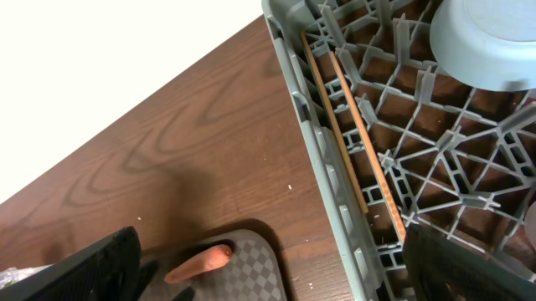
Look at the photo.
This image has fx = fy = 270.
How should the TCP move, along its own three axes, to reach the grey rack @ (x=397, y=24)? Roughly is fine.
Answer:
5 inches to the right, 3 inches up and 8 inches forward
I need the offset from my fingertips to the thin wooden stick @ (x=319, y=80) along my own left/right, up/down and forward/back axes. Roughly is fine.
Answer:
3 inches to the right, 0 inches up and 11 inches forward
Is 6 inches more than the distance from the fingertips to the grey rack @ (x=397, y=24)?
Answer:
no
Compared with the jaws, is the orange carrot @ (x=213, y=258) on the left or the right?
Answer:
left
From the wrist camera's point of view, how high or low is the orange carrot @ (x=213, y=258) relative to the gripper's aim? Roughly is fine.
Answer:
8 inches down
